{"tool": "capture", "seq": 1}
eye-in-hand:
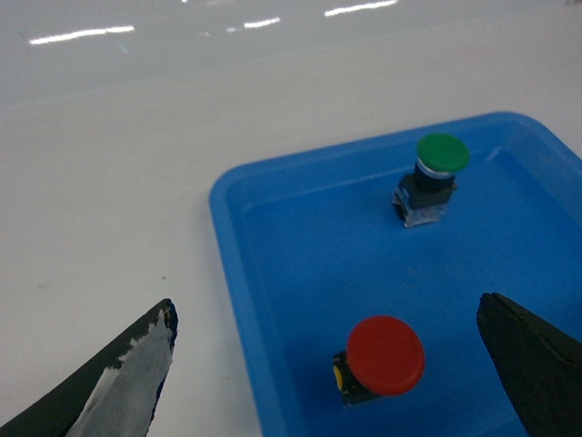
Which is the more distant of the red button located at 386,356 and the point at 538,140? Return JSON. {"result": "point at 538,140"}
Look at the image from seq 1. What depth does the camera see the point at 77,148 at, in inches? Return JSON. {"result_in": 14.7}
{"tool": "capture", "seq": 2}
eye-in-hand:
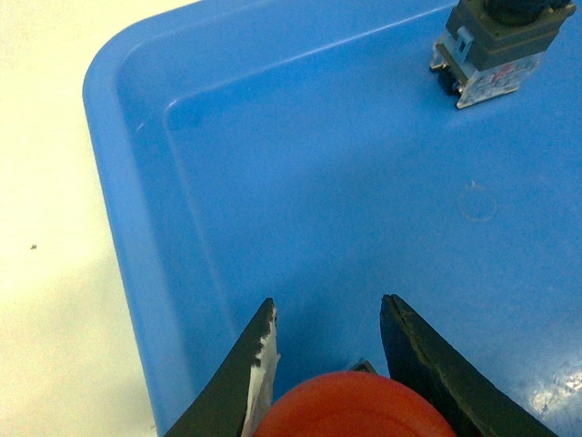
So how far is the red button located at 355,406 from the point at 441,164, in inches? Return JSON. {"result_in": 4.9}
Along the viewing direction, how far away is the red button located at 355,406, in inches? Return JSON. {"result_in": 2.5}
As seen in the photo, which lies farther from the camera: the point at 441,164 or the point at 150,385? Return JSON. {"result": "point at 441,164"}
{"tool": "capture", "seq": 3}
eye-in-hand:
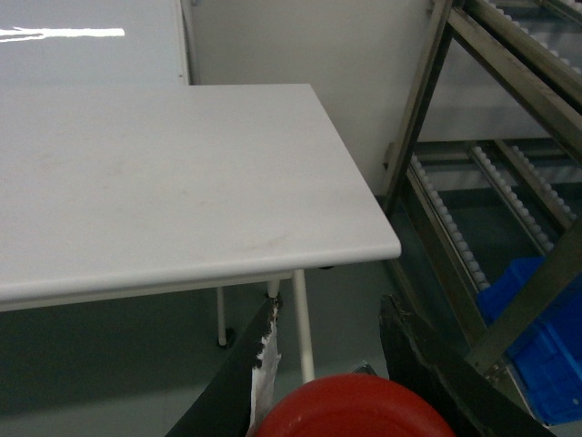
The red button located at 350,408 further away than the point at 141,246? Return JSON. {"result": false}
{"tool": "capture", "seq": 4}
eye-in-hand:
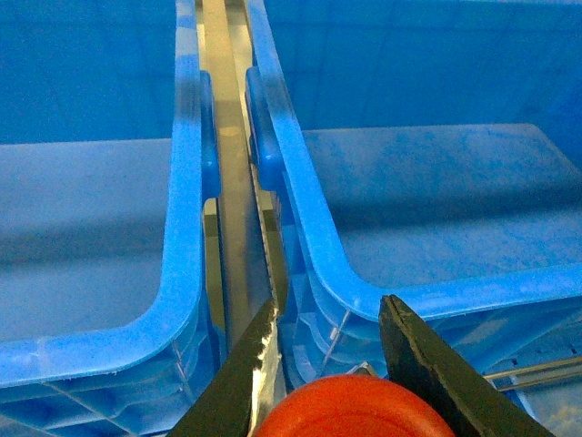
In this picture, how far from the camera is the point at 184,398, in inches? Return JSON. {"result_in": 7.9}
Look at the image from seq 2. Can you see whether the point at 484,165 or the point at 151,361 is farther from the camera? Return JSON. {"result": "point at 484,165"}
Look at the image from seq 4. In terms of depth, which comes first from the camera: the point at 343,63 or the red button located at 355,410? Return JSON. {"result": "red button located at 355,410"}
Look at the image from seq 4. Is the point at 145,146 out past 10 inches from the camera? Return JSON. {"result": true}
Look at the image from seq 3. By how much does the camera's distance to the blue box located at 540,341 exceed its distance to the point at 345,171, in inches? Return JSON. {"result_in": 8.1}
